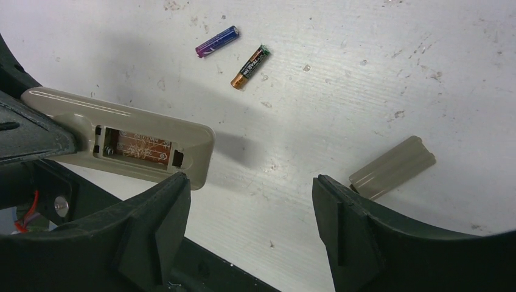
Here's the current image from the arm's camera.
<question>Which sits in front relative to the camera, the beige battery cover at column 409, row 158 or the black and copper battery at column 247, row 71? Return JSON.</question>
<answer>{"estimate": "beige battery cover"}</answer>
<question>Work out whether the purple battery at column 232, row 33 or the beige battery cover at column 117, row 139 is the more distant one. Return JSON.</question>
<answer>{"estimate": "purple battery"}</answer>
